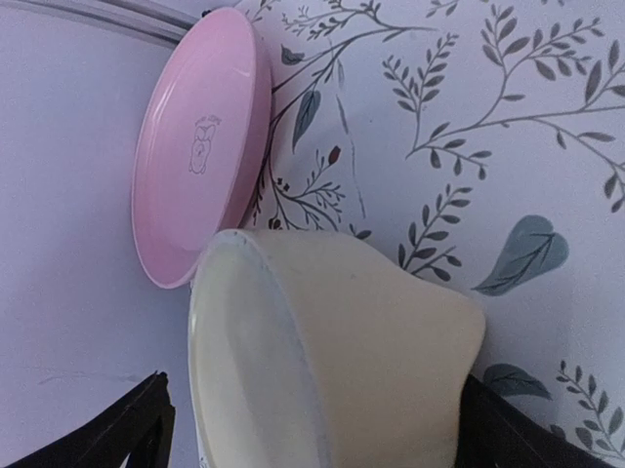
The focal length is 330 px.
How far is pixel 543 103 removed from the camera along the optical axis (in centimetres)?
8.1

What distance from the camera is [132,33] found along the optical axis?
0.886ft

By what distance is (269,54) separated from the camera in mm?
186

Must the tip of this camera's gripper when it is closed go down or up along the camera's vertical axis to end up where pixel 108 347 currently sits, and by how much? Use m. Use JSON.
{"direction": "down", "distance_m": 0.055}

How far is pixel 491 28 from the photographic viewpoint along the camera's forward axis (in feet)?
0.302

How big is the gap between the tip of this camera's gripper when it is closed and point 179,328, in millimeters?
250

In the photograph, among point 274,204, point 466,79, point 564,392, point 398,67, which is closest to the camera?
point 564,392

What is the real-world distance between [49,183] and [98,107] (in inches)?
3.34

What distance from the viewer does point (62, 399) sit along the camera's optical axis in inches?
8.32

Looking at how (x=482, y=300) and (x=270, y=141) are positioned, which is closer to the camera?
(x=482, y=300)

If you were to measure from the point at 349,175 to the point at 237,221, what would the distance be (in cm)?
6.5

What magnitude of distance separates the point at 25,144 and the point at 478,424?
341 millimetres

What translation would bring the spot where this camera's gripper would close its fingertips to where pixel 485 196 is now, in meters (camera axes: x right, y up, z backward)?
(0.056, 0.062, -0.002)

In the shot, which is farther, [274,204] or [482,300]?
[274,204]

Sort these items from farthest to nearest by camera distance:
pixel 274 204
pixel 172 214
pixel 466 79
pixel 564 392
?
pixel 172 214, pixel 274 204, pixel 466 79, pixel 564 392

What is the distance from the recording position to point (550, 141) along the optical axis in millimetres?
80

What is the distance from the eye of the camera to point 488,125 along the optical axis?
9.5 centimetres

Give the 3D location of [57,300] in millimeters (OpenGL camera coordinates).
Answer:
(-214, -60, -222)

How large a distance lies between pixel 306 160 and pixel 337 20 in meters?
0.076

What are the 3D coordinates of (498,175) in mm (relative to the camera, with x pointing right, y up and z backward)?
(59, 17, -92)

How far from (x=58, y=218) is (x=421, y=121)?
281mm

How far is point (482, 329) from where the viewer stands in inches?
3.44

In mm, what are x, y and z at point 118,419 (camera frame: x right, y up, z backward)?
(-47, -47, -64)

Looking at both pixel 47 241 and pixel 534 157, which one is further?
pixel 47 241

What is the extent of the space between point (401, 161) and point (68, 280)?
274 mm

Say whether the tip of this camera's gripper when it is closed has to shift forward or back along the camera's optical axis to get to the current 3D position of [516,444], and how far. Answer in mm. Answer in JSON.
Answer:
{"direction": "back", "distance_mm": 39}

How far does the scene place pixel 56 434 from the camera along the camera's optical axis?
0.198m
